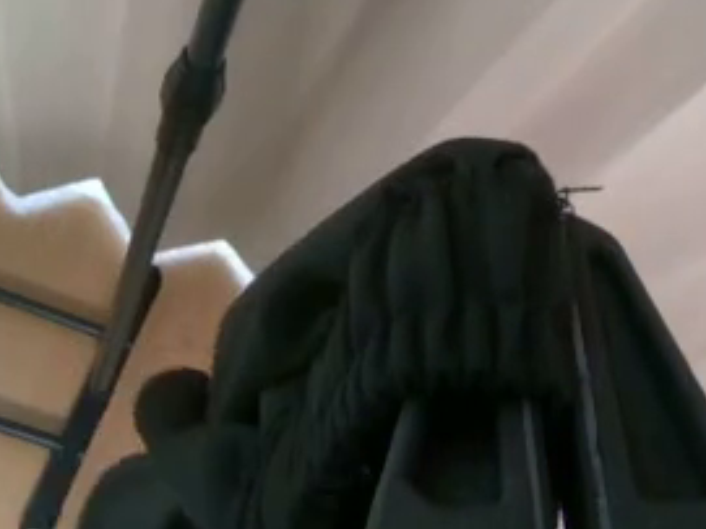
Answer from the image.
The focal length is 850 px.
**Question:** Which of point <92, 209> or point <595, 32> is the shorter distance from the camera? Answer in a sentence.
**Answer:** Point <595, 32> is closer to the camera.

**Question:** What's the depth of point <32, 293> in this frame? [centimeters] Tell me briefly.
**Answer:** Maybe 128 cm.

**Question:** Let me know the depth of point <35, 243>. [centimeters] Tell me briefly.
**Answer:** Approximately 130 cm.

